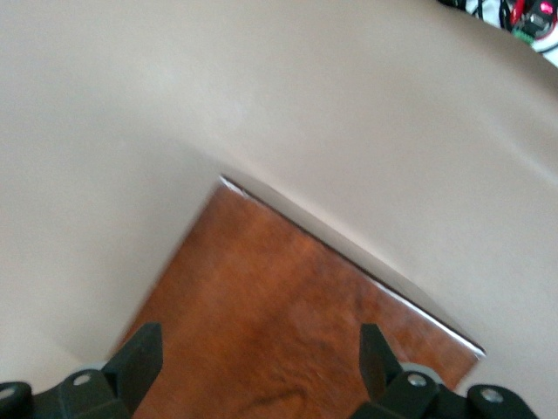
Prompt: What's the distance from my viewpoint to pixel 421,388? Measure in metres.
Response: Close to 0.101 m.

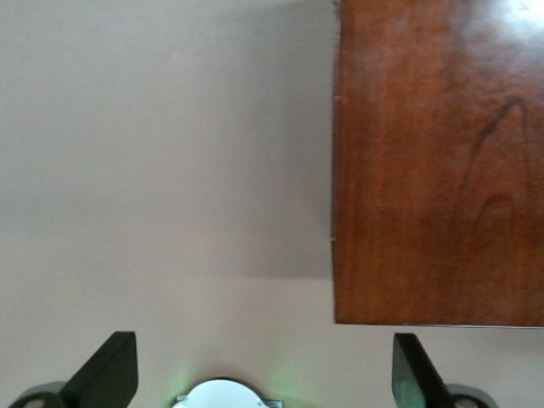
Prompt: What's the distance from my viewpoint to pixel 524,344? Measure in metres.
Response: Close to 0.670 m.

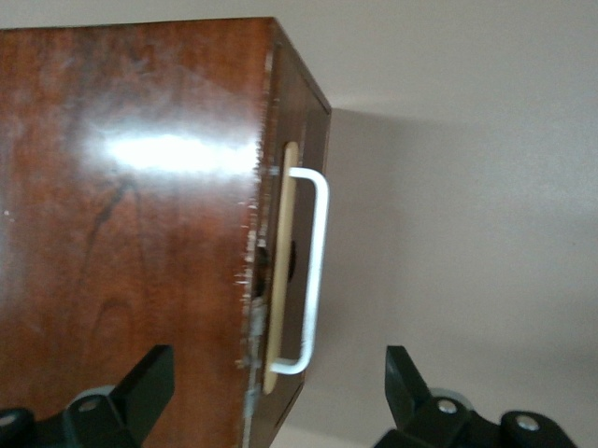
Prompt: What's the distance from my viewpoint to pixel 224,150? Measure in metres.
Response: Close to 0.242 m.

